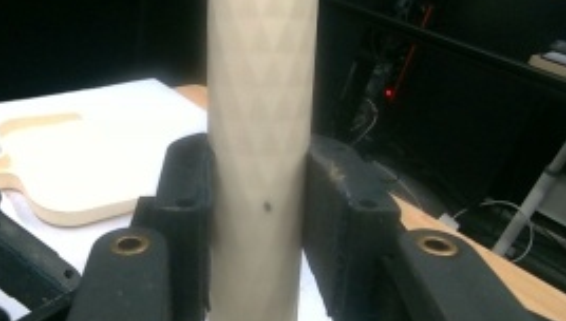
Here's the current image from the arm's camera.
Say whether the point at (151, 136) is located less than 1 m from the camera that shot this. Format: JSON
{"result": true}

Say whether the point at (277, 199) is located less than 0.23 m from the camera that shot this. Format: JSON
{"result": true}

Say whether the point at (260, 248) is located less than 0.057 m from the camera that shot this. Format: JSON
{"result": false}

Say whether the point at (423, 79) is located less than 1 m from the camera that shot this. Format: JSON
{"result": false}

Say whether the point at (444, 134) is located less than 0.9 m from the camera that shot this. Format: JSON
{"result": false}

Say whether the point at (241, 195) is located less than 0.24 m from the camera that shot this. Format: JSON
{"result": true}

